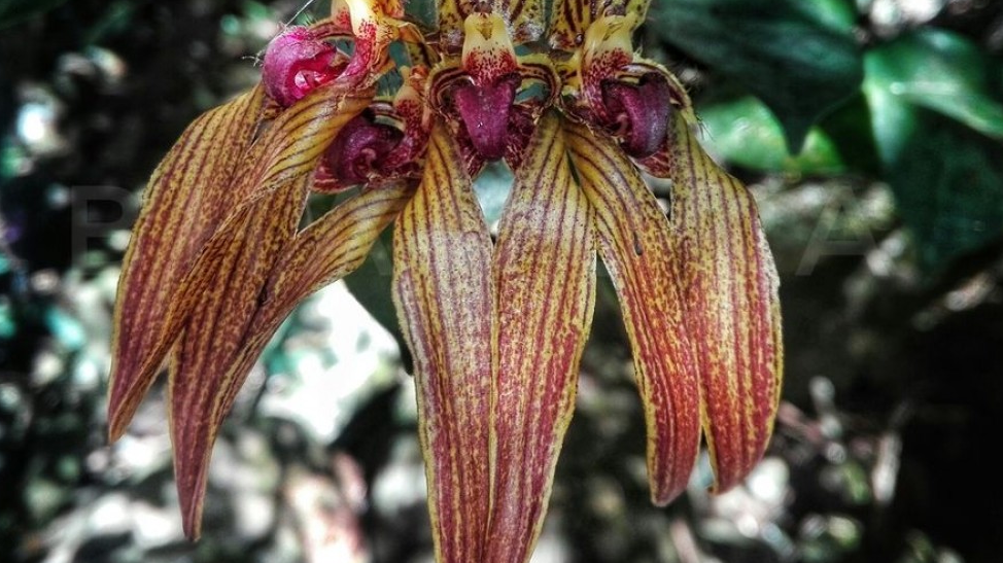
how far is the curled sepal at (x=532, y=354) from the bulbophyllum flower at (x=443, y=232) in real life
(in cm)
1.1
